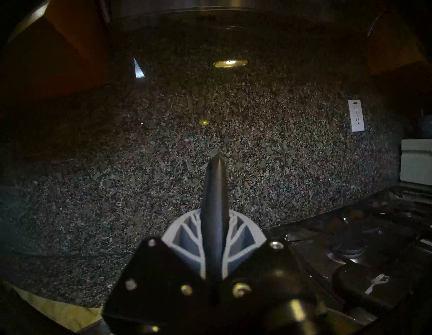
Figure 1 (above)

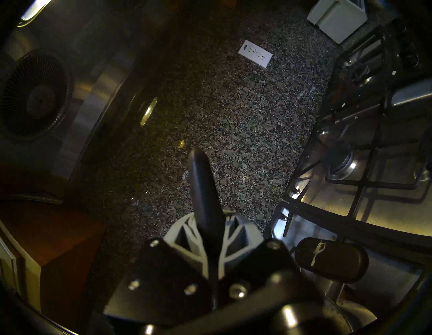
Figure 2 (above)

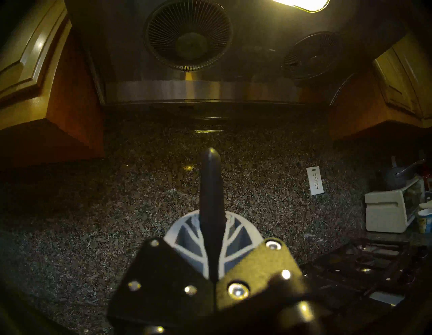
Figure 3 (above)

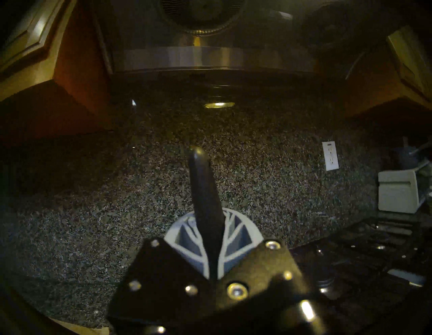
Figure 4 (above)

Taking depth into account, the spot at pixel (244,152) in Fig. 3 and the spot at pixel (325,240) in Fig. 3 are 20 inches apart.
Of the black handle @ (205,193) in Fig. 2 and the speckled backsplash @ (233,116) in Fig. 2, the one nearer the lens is the black handle.
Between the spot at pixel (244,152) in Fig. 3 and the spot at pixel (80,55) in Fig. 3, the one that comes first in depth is the spot at pixel (80,55) in Fig. 3.
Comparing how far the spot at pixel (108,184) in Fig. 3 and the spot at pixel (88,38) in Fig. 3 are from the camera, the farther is the spot at pixel (108,184) in Fig. 3.
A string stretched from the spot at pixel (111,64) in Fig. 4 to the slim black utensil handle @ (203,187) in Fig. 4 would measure 20 inches.
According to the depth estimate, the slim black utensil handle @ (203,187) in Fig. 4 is 4 inches from the camera.
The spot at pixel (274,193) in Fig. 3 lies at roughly 23 inches from the camera.
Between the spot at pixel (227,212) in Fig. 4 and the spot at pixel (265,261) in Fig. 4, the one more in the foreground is the spot at pixel (265,261) in Fig. 4.
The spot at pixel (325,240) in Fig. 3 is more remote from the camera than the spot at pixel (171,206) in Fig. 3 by 4 inches.
